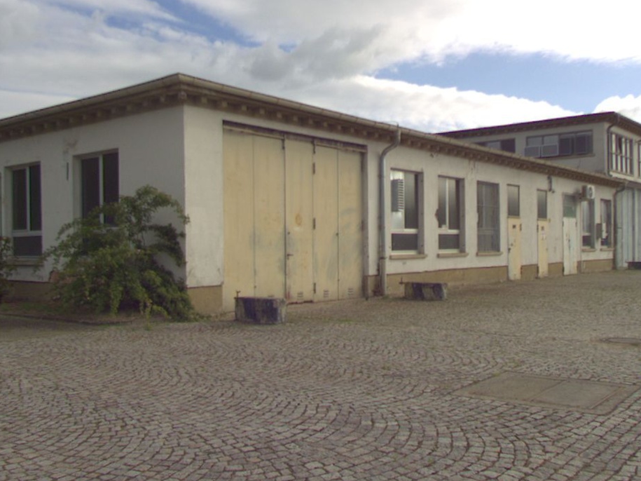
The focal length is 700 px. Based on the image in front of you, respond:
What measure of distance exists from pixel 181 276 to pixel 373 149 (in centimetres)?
675

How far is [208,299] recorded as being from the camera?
13.1 metres

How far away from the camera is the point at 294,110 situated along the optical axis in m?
14.5

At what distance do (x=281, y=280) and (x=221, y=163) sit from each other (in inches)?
115

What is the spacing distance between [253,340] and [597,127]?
1109 inches

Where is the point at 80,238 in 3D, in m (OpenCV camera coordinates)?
(-4.16, -0.03, 12.14)

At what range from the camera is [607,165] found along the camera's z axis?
33449 mm

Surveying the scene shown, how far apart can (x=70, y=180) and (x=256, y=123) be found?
429 centimetres

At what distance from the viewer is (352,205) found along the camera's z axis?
670 inches

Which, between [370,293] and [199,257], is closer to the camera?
[199,257]

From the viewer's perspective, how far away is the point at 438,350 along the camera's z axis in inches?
355

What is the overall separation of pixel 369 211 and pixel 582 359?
936 cm

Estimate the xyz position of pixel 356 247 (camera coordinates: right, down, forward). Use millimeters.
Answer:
(898, 177, 17113)

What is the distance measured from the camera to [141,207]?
39.8ft

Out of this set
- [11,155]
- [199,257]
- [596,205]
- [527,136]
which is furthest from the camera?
[527,136]

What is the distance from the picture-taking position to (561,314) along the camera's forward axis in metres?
13.7

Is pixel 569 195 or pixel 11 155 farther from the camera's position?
pixel 569 195

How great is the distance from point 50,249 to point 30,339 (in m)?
2.46

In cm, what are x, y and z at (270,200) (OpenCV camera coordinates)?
(-105, -83, 1474)

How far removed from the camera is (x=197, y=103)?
12.8 metres

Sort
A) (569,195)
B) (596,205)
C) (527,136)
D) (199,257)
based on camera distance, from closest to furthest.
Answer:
(199,257) < (569,195) < (596,205) < (527,136)

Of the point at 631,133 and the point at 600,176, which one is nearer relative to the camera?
the point at 600,176

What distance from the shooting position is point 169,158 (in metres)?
13.0
